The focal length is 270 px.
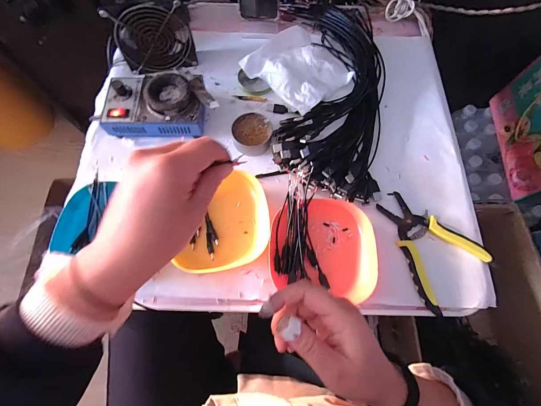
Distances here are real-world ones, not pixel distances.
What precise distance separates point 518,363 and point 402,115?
59.4 centimetres

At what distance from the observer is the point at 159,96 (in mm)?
412

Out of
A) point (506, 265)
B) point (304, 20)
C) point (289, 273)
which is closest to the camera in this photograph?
point (289, 273)

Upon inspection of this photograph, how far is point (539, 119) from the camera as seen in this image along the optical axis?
0.65m

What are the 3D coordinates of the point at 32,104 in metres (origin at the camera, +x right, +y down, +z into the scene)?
(-0.866, -0.358, 0.986)

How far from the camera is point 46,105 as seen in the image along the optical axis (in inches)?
40.32

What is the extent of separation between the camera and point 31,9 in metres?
0.55

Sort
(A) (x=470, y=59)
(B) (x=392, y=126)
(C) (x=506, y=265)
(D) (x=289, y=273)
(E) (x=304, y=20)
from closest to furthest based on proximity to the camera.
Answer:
(D) (x=289, y=273) < (B) (x=392, y=126) < (E) (x=304, y=20) < (C) (x=506, y=265) < (A) (x=470, y=59)

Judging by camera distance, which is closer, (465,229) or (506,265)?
(465,229)

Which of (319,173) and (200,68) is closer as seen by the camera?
(319,173)

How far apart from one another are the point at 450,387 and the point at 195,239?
0.33m

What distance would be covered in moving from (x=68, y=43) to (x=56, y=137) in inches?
26.26

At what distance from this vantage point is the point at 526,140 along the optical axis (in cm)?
68.4

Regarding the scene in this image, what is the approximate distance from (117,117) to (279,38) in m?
0.30

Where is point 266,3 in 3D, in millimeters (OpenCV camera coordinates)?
(-8, -375, 517)

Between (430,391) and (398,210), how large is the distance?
221 millimetres

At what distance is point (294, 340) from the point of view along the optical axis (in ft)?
0.72

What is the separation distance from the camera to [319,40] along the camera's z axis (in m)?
0.52

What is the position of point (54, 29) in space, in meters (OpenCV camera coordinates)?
(-0.482, -0.387, 0.605)

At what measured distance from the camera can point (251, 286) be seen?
1.197ft

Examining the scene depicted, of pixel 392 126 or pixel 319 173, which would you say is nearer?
pixel 319 173

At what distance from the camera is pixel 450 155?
43.7 centimetres

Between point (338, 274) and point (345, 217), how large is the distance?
8.3cm
